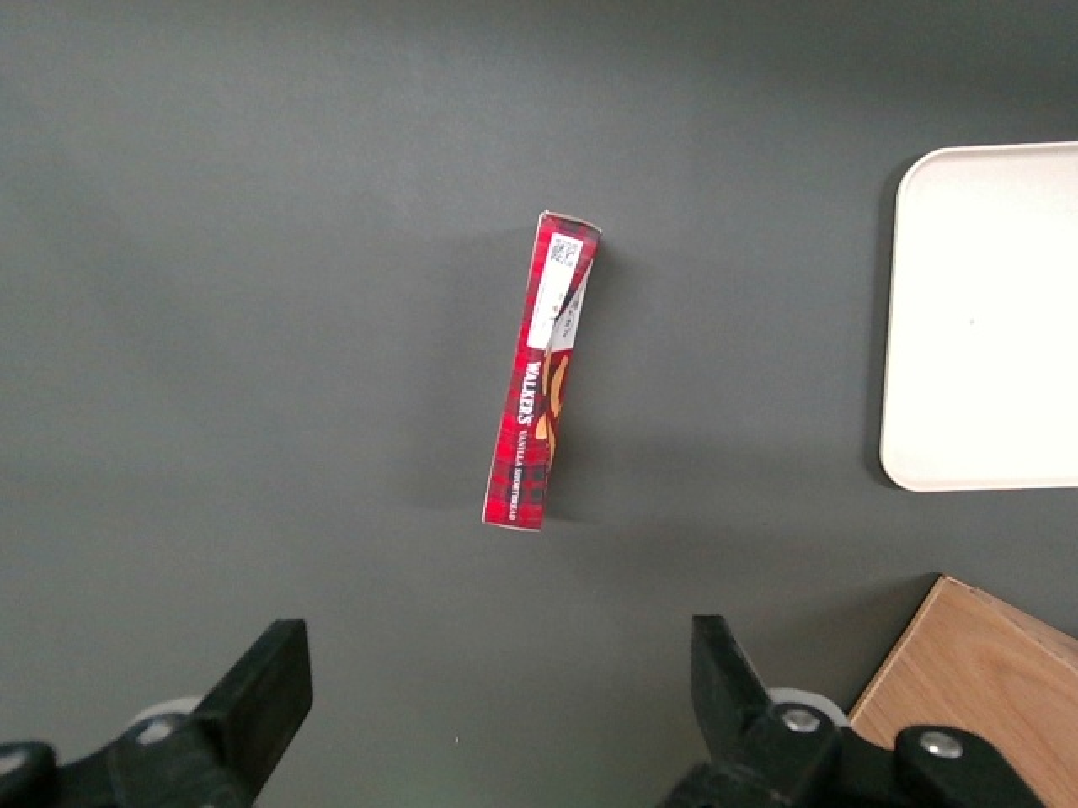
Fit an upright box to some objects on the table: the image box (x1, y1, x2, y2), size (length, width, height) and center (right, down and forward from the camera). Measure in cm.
- red plaid matchbox: [482, 212, 601, 530]; [21.7, 4.3, 11.3]; [-0.1, -1.9, 47.3] cm

